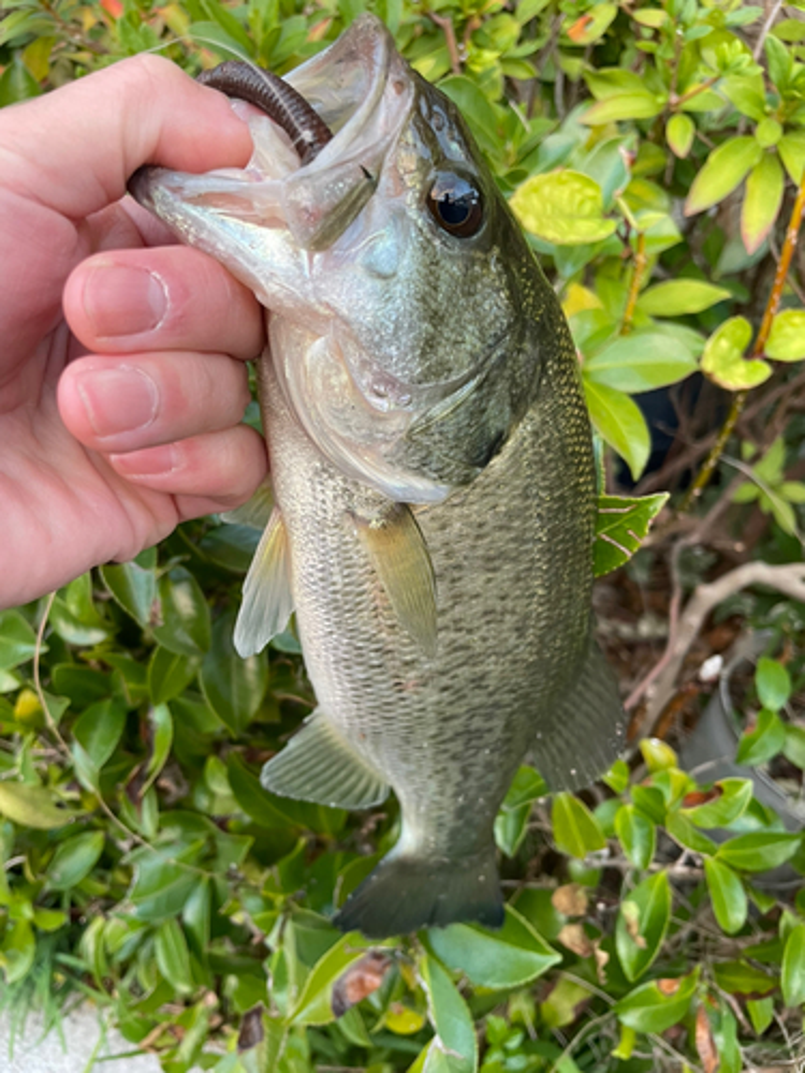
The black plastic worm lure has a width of 0.7 cm.
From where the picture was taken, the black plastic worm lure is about 18.5 cm away.
